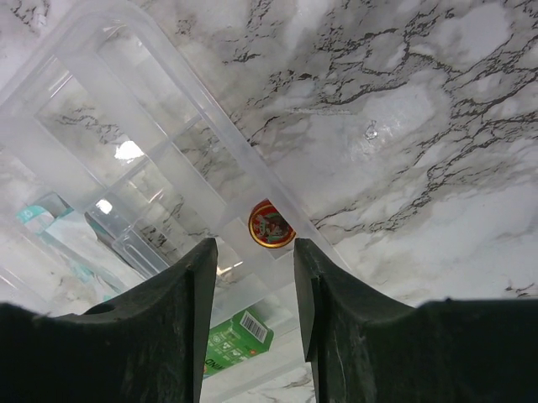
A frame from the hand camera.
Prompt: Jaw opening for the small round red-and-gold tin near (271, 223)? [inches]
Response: Around 1.0 inches.

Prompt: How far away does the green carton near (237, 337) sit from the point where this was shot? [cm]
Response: Around 18.9 centimeters.

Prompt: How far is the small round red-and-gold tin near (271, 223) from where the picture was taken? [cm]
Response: Around 16.8 centimeters.

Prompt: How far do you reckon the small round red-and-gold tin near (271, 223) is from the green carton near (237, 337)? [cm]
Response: Around 7.2 centimeters.

